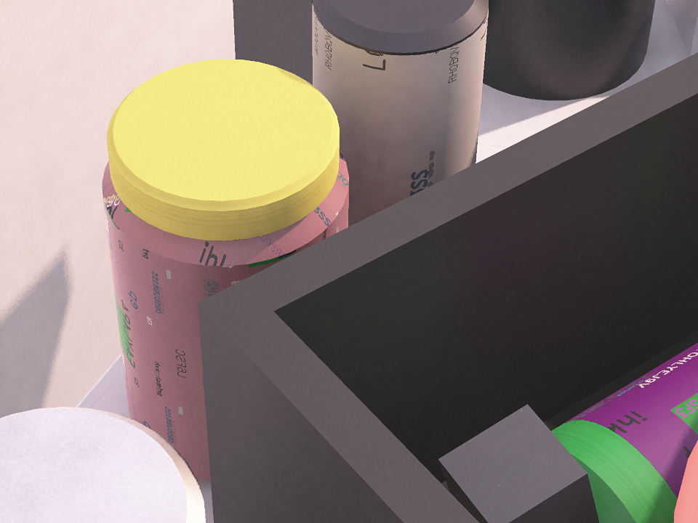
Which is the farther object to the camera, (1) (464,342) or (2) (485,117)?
(2) (485,117)

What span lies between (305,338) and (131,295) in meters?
0.071

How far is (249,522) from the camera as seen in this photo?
1.588 ft

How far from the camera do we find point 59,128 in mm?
978

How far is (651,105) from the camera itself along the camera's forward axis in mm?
503

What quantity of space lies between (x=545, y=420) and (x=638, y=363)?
4.1 cm

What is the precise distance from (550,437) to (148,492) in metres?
0.109

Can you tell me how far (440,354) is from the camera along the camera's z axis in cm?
50.5

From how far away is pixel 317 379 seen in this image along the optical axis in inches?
16.79

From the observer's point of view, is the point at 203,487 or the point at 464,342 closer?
the point at 464,342

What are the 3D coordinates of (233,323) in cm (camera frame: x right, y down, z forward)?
(-2.9, 1.6, 44.0)

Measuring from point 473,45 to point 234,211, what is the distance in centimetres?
9.6

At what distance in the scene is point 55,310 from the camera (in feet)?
3.433

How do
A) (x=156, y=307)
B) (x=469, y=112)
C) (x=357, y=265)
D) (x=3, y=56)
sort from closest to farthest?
(x=357, y=265) < (x=156, y=307) < (x=469, y=112) < (x=3, y=56)

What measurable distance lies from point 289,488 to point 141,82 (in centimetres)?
63.1

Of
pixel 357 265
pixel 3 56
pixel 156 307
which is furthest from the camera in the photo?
pixel 3 56

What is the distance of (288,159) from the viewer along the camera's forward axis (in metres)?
0.481

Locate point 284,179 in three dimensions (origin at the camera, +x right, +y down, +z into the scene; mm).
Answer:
(-18, -22, 475)

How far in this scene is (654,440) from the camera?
0.480 metres

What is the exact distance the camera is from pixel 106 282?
109.5cm

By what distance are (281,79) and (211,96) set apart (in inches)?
0.85

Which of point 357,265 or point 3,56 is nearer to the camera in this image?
point 357,265

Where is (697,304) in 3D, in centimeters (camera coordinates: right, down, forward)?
(11.8, 1.5, 58.8)
